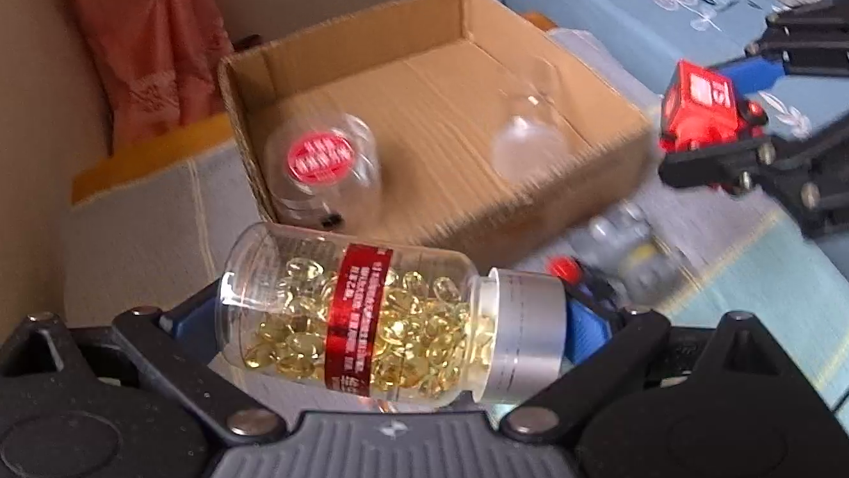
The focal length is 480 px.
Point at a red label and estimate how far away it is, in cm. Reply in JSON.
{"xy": [357, 297], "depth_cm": 11.2}
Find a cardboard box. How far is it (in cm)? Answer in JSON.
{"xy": [428, 68], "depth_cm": 45.7}
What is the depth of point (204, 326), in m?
0.108
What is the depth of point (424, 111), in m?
0.412
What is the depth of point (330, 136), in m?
0.327
